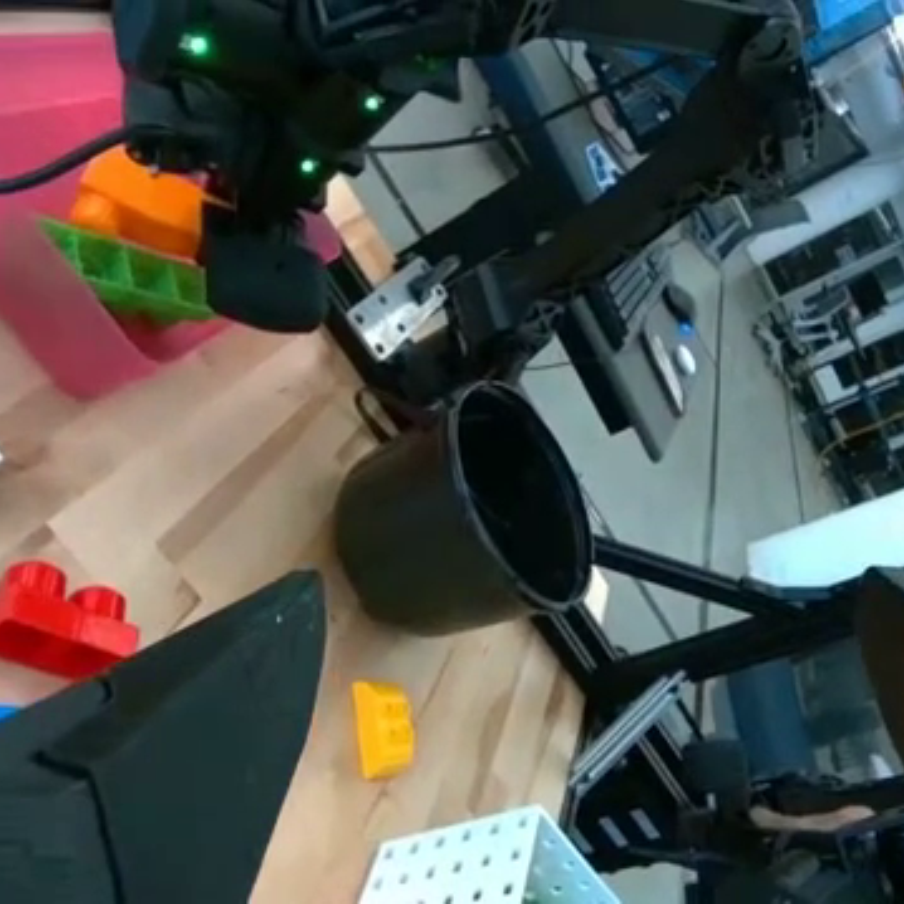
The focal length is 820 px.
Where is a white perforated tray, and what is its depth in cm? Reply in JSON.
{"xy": [499, 857], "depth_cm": 44.7}
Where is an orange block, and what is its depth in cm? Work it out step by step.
Pixel: (381, 701)
Edge pixels: (380, 685), (390, 775)
Size in the image = √((390 - 380)² + (775 - 685)²) = 91 px
Real size ≈ 5.8 cm
Depth = focal length · real size / size in the image = 820 · 5.8 / 91 = 52.3 cm
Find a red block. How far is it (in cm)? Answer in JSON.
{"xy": [69, 638], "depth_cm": 36.5}
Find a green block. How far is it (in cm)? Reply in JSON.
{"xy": [147, 283], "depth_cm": 49.8}
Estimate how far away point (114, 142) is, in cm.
38.8
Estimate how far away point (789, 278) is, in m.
5.241
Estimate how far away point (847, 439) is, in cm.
520.5
